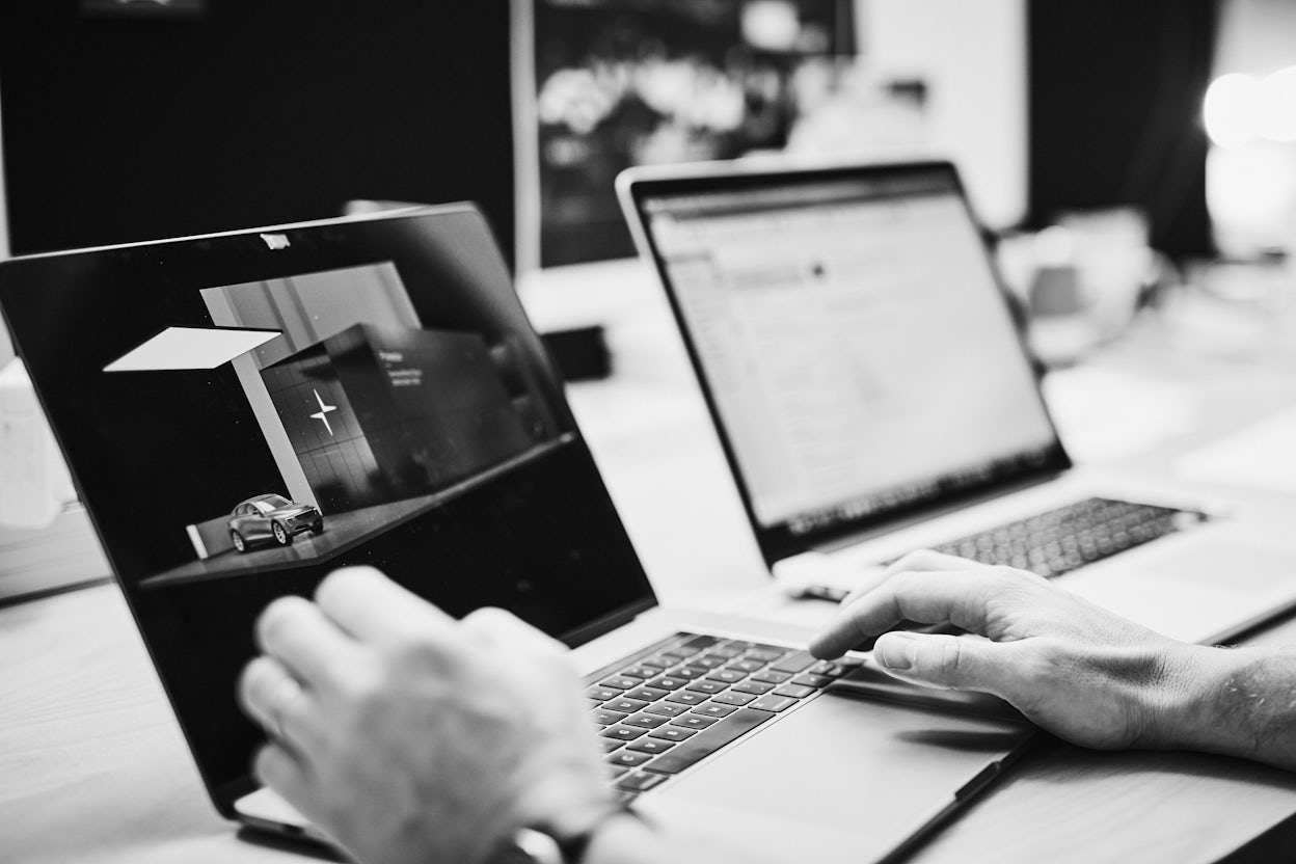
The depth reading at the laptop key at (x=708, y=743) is 80.0 cm.
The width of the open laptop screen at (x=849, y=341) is 26.6 cm.
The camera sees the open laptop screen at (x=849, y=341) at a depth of 116.1 cm.
